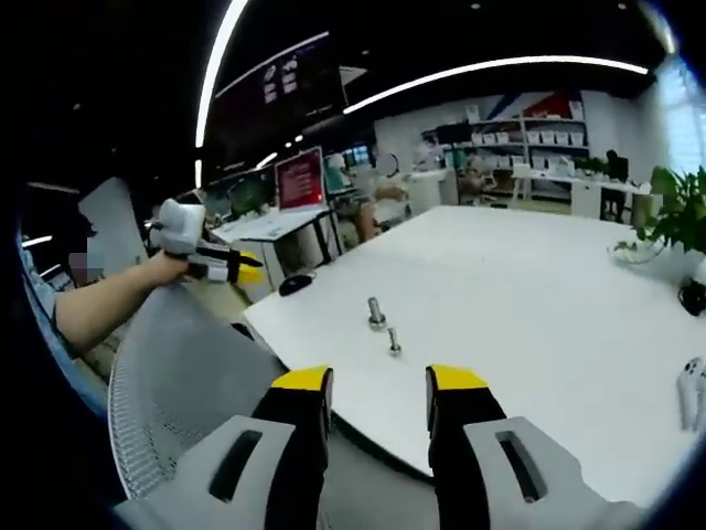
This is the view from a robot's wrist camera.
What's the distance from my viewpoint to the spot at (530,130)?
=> 355.0 centimeters
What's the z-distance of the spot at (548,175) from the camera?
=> 219.9 centimeters
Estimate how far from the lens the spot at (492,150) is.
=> 444.9 centimeters
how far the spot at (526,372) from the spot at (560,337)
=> 11.3 centimeters
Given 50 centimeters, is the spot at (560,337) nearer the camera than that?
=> yes
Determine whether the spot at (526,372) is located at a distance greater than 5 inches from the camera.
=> yes
